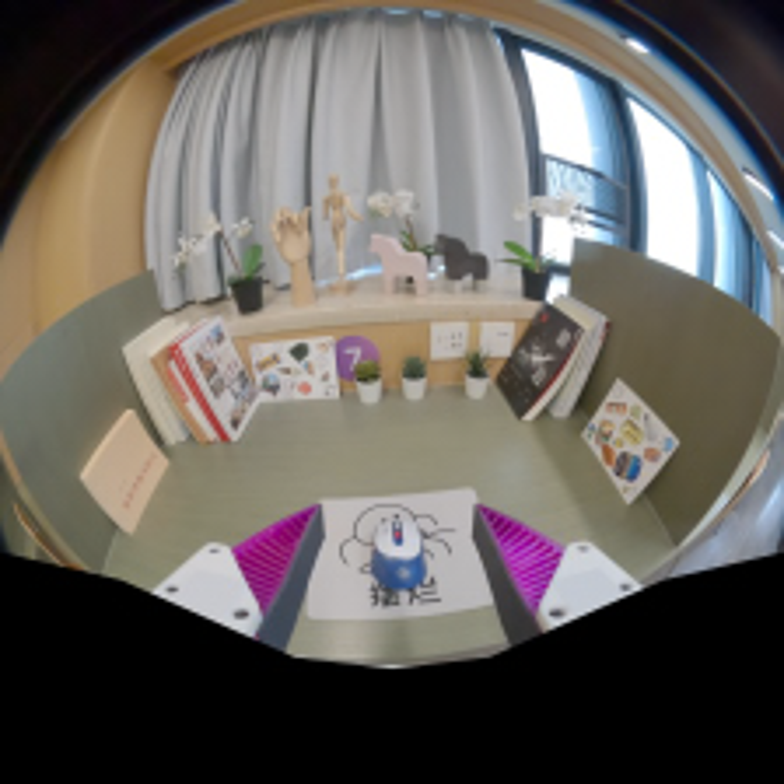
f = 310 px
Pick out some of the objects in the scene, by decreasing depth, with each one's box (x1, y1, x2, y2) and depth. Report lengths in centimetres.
1. sticker sheet: [248, 336, 340, 402]; 70.3 cm
2. small potted plant: [402, 357, 427, 399]; 69.8 cm
3. purple round sign: [336, 336, 382, 382]; 69.7 cm
4. small potted plant: [354, 360, 382, 406]; 69.5 cm
5. black horse figurine: [434, 234, 490, 287]; 68.8 cm
6. white orchid plant: [368, 189, 434, 262]; 68.6 cm
7. pink horse figurine: [371, 234, 427, 294]; 68.2 cm
8. small potted plant: [466, 350, 490, 399]; 67.6 cm
9. wooden mannequin figure: [322, 175, 364, 294]; 67.5 cm
10. white orchid plant: [172, 214, 262, 284]; 65.8 cm
11. book: [497, 304, 584, 420]; 60.5 cm
12. wooden mannequin figure: [270, 206, 315, 308]; 60.0 cm
13. book: [172, 315, 259, 441]; 55.2 cm
14. book: [550, 294, 609, 420]; 50.7 cm
15. white orchid plant: [504, 192, 584, 273]; 49.4 cm
16. sticker sheet: [584, 382, 679, 504]; 45.1 cm
17. white mouse pad: [308, 490, 494, 620]; 34.0 cm
18. blue and white computer mouse: [371, 511, 427, 592]; 33.6 cm

